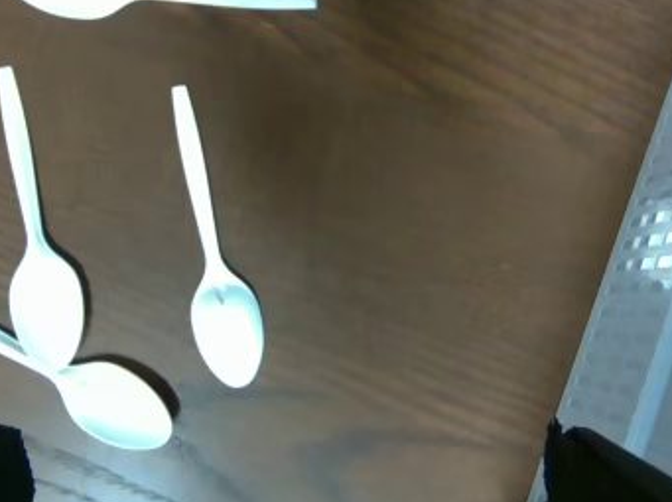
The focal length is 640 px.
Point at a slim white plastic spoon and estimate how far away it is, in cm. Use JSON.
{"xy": [115, 408], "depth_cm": 33.7}
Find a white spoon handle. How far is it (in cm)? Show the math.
Pixel: (6, 85)
Edges: (3, 67), (38, 243)
Span in the image = √((38 - 3)² + (243 - 67)²) = 179 px
Physical span ≈ 10.1 cm
Depth = focal length · physical span / span in the image = 640 · 10.1 / 179 = 36.1 cm
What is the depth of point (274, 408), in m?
0.349
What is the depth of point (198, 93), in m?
0.363
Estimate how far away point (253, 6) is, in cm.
37.1
